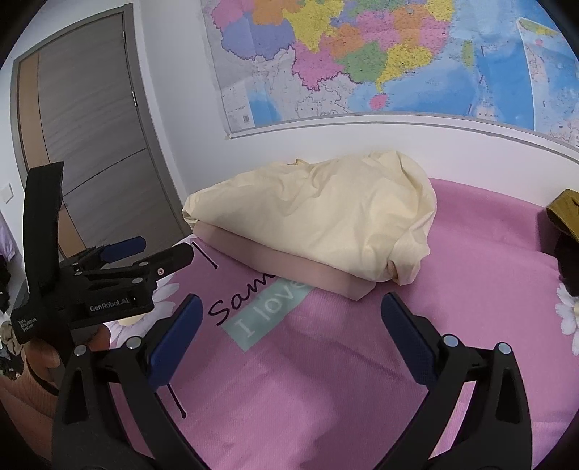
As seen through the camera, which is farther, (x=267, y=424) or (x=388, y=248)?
(x=388, y=248)

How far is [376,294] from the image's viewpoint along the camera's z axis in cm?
21.4

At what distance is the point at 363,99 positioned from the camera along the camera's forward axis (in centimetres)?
31.6

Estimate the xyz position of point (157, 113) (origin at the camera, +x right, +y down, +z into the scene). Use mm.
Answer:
(-730, -698, 921)

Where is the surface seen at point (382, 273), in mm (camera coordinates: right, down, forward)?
(88, 31, 199)

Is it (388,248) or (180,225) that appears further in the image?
(180,225)

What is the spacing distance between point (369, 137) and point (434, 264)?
259 mm

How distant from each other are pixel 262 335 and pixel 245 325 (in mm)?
25

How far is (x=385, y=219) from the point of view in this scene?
0.21 meters

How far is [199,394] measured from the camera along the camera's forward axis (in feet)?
0.51

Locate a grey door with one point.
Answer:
(91,145)

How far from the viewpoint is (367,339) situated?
17.7 cm

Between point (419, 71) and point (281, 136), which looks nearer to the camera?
point (419, 71)

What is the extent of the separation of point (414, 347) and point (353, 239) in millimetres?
150

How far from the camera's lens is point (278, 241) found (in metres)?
0.26

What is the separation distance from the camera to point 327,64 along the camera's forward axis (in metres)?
0.31

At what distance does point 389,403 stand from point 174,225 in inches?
53.31

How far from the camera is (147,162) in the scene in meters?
1.00
